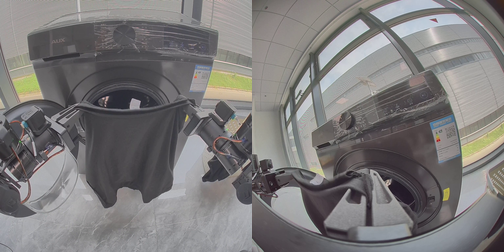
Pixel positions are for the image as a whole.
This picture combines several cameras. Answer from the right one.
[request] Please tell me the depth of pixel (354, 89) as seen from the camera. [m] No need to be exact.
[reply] Somewhere near 1.05 m.
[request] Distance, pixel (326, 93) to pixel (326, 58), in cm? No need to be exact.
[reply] That's roughly 76 cm.
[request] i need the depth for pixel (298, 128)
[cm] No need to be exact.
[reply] About 172 cm from the camera.
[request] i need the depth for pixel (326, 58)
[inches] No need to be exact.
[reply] 47 in or so.
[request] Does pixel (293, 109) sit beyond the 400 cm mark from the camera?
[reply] nope
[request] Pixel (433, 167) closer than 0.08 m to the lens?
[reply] nope
